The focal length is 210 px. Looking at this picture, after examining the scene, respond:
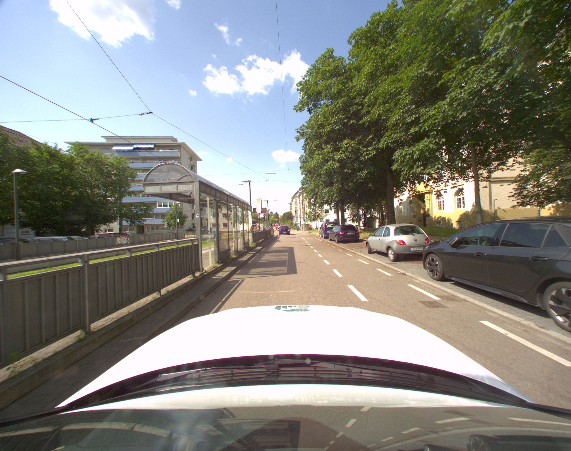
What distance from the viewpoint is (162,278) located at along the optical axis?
4107 millimetres

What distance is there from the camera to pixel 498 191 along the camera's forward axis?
22869 mm

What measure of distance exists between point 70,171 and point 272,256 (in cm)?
2836

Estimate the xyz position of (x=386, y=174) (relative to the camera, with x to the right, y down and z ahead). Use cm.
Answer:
(759, -384, 1665)

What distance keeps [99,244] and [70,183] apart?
14319 mm

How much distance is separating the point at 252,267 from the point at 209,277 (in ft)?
6.86

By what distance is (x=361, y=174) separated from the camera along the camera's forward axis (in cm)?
1234

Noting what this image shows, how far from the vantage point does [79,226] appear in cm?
2674

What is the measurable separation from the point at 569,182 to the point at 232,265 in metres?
22.3

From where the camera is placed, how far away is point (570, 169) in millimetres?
13603

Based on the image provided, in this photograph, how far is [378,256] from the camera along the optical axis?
973 cm

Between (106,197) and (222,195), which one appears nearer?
(222,195)

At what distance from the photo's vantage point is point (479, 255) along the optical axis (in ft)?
13.8

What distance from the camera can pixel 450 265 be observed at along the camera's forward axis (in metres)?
5.03

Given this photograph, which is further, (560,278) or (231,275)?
(231,275)

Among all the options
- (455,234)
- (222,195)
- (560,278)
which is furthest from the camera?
(222,195)

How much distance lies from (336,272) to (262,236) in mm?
12956

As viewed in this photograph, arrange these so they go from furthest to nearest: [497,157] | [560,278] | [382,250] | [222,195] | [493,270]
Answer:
[497,157] > [382,250] > [222,195] > [493,270] > [560,278]

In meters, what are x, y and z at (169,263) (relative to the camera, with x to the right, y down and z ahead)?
(-2.49, 0.81, 4.44)

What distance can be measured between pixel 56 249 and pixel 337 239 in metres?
18.3

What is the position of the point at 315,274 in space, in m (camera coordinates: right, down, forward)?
(0.78, 1.51, 6.48)

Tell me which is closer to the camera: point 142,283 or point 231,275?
point 142,283

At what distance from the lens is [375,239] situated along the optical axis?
967cm
